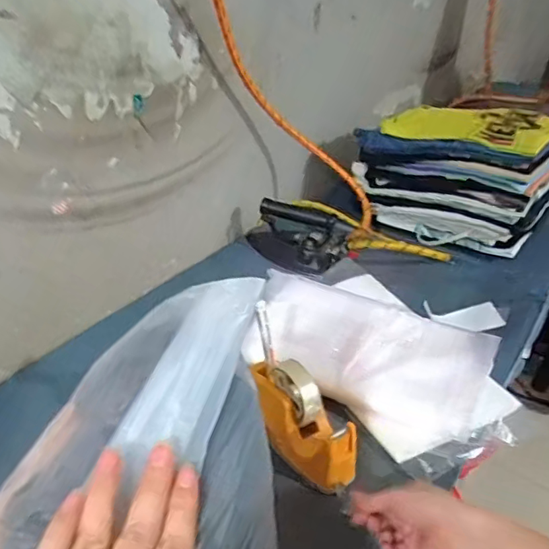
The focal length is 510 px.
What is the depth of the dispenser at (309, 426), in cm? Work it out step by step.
Edges: (250, 367), (352, 481)
Real size parallel to the image plane ≈ 20.0 cm
Size in pixels = √((352 - 250)² + (481 - 367)²) = 153 px
Depth = focal length × real size / size in pixels = 510 × 20.0 / 153 = 66.7 cm
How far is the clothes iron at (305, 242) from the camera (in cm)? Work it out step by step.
Edges: (249, 231), (345, 256)
Real size parallel to the image plane ≈ 20.4 cm
Size in pixels = √((345 - 249)² + (256 - 231)²) = 99 px
Depth = focal length × real size / size in pixels = 510 × 20.4 / 99 = 105.1 cm
